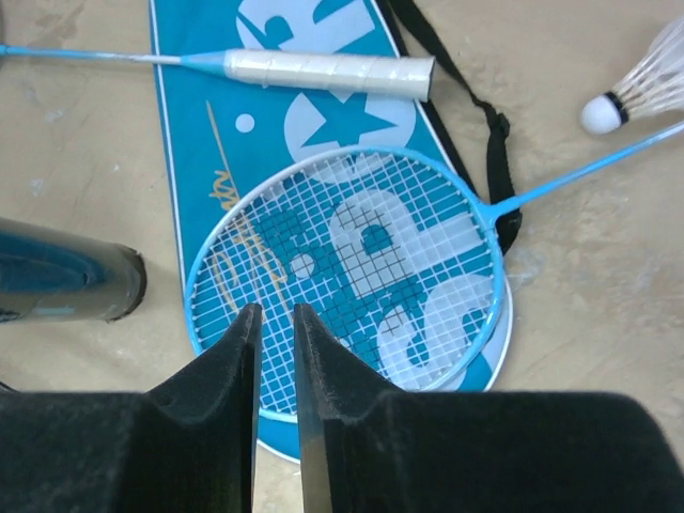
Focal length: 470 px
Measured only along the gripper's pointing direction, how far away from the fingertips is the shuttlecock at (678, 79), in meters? 0.196 meters
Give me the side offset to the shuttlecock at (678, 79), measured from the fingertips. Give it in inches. right: 10.1 inches
